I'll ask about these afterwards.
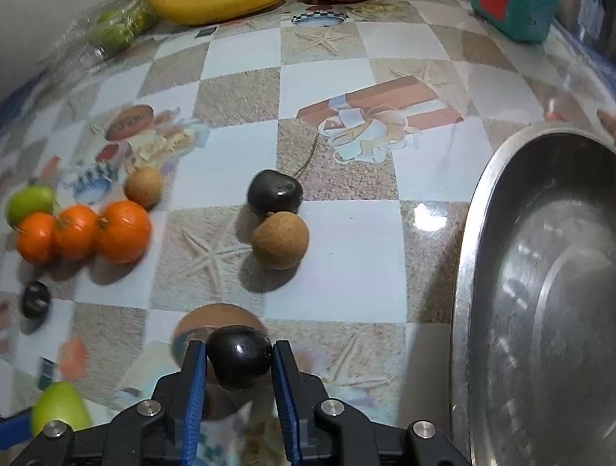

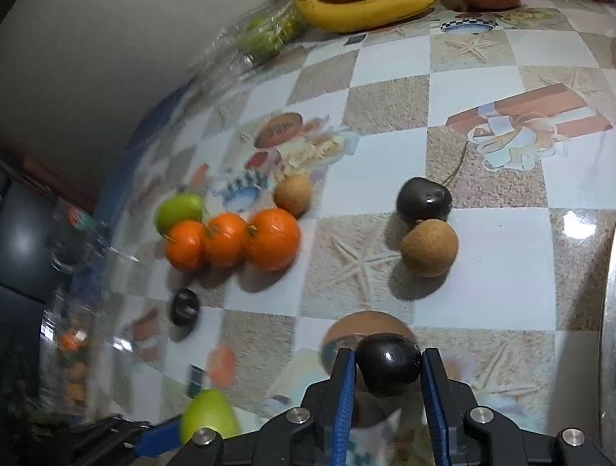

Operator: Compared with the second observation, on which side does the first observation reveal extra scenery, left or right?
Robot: Right.
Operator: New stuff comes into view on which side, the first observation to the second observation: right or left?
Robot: Left.
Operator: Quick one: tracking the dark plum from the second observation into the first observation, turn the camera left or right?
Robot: Left.
